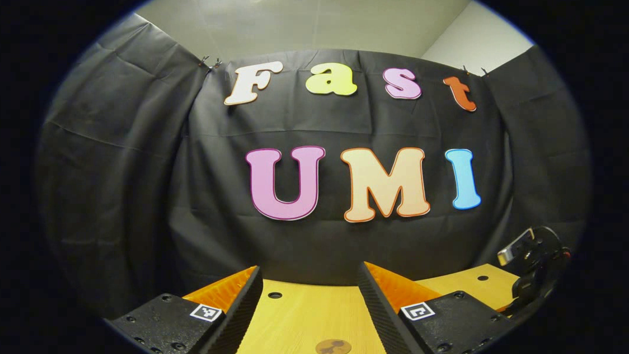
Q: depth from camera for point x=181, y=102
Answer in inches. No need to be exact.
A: 30 in.
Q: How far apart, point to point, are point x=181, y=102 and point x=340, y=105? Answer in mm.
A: 836 mm.
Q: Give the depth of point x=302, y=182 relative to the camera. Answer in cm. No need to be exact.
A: 69 cm.
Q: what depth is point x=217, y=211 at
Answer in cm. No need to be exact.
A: 70 cm.
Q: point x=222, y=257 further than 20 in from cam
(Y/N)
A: Y.
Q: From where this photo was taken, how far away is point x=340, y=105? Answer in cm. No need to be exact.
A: 77 cm.
